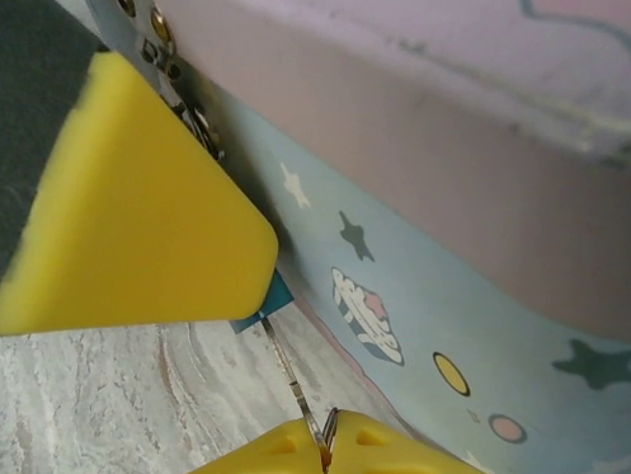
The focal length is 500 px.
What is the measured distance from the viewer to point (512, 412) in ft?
0.202

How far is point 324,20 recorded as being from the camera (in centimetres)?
5.1

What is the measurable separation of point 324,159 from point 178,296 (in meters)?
0.027

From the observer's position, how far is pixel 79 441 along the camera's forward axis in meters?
0.161

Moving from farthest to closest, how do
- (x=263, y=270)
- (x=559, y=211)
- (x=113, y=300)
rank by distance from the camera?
(x=263, y=270)
(x=113, y=300)
(x=559, y=211)

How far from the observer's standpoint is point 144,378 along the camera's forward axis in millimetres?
166

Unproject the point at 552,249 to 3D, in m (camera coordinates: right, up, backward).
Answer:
(0.021, -0.001, -0.043)

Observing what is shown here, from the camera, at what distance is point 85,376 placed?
173 millimetres

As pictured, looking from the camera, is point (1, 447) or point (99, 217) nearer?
point (99, 217)

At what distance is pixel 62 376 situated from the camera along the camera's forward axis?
17.6 centimetres

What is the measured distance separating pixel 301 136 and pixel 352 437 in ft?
0.163

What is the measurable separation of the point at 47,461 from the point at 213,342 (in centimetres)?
6.8

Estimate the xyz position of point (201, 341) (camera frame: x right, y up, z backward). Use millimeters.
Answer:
(-39, -35, -166)

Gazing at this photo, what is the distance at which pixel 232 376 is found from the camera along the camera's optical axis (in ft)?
0.513

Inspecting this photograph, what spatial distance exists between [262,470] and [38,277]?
41mm

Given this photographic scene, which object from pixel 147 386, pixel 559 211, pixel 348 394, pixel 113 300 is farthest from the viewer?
pixel 147 386

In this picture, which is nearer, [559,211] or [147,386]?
[559,211]

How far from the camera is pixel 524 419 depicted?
6.1 centimetres

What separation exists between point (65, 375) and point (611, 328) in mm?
181

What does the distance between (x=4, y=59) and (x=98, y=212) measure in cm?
1.9

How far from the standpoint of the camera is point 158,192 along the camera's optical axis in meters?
0.063

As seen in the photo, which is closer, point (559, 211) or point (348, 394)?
point (559, 211)

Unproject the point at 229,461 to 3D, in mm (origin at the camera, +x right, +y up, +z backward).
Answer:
(-13, -34, -74)
